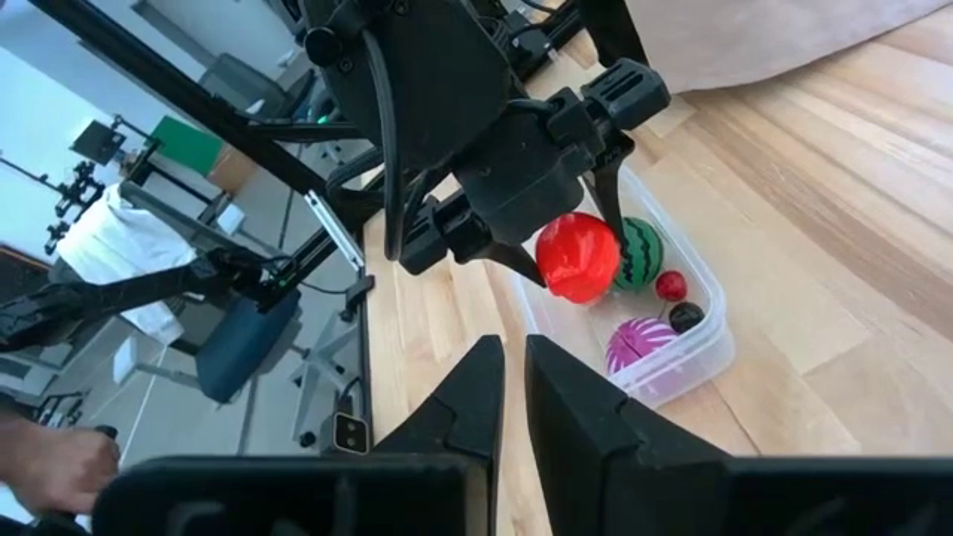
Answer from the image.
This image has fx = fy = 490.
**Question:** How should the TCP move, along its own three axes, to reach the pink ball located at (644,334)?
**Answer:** 106 mm to the right; 103 mm down; 204 mm forward

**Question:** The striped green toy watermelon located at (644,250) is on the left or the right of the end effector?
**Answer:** right

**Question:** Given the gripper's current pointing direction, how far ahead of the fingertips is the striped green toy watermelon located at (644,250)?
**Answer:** 252 mm

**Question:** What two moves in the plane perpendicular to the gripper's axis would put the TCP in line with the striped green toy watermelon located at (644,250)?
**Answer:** 116 mm to the right; 58 mm down

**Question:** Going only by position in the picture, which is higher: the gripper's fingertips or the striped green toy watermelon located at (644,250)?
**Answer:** the striped green toy watermelon located at (644,250)

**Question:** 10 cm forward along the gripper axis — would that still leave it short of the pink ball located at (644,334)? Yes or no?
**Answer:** yes

